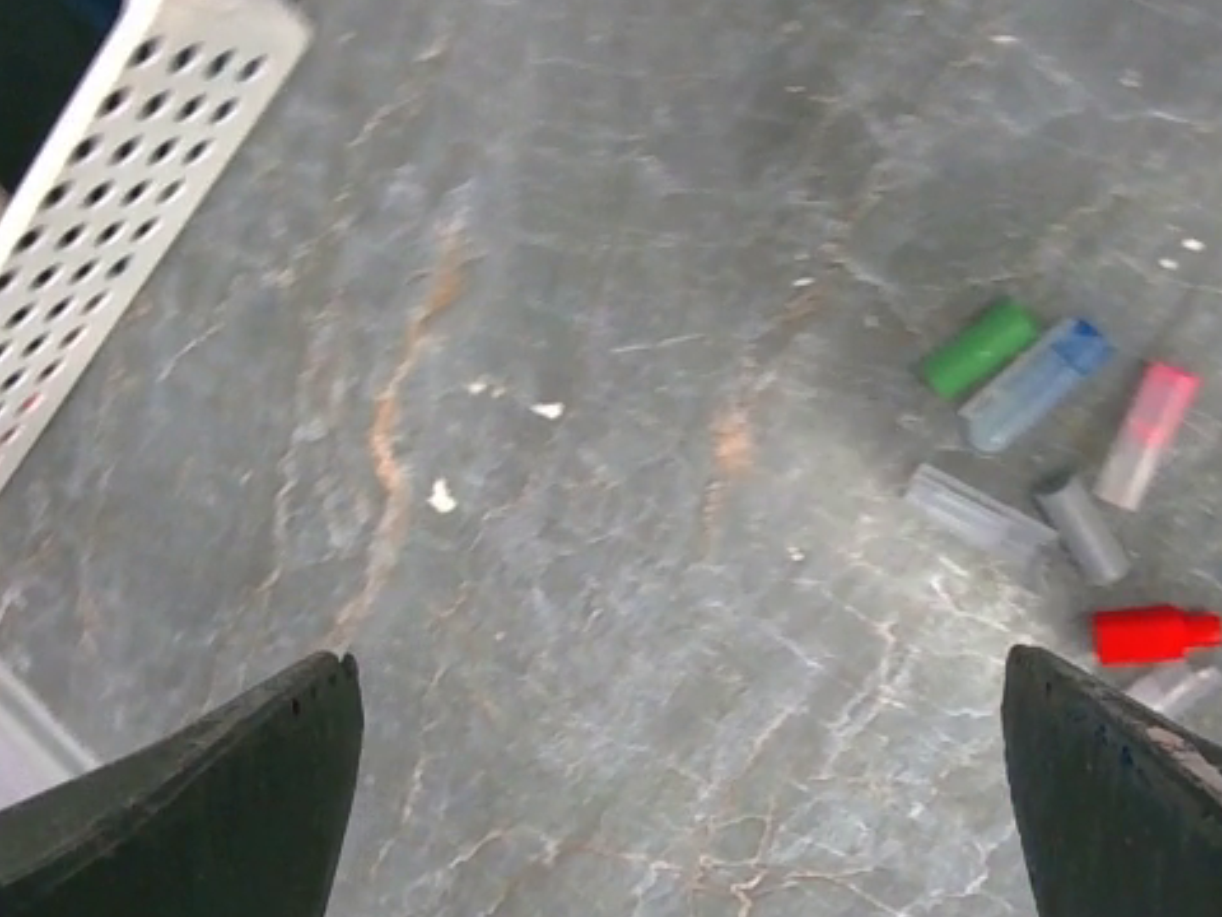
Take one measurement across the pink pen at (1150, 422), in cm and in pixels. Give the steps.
Physical size ≈ 3.9 cm
Edges: (1114, 502), (1176, 368)
Apparent size = sqrt((1176 - 1114)^2 + (502 - 368)^2) = 148 px
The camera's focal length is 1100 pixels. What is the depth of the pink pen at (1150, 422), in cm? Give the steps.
Distance = focal length * physical size / apparent size = 1100 * 3.9 / 148 = 29.0 cm
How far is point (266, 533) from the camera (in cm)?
36.9
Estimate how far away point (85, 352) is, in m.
0.355
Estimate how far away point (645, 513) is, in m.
0.338
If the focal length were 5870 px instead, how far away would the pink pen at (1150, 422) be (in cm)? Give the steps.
Distance = focal length * physical size / apparent size = 5870 * 3.9 / 148 = 154.7 cm
